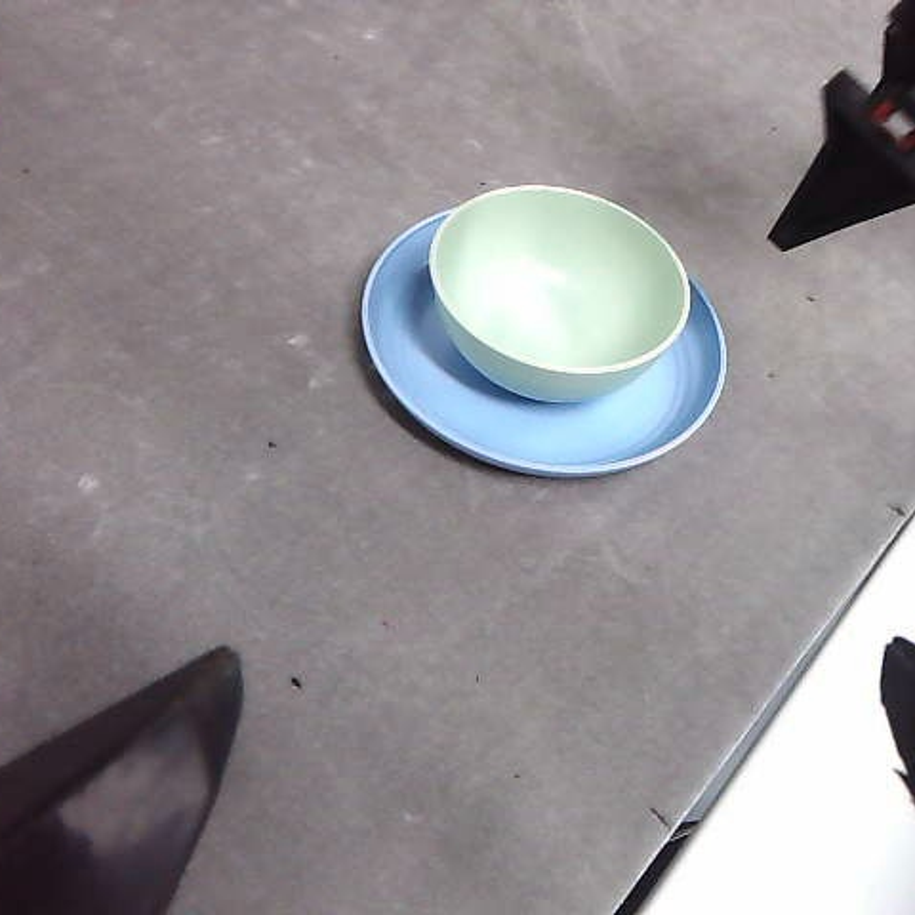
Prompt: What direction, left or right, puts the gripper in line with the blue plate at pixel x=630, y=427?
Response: Right

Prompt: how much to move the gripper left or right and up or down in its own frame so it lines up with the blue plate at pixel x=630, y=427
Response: 3.4 centimeters to the right, 7.5 centimeters down

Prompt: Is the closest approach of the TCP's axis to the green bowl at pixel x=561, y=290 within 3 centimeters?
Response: Yes

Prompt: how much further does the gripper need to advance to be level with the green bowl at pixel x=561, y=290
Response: 40.6 centimeters

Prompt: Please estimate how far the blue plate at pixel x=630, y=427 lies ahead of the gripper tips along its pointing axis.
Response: 33.2 centimeters

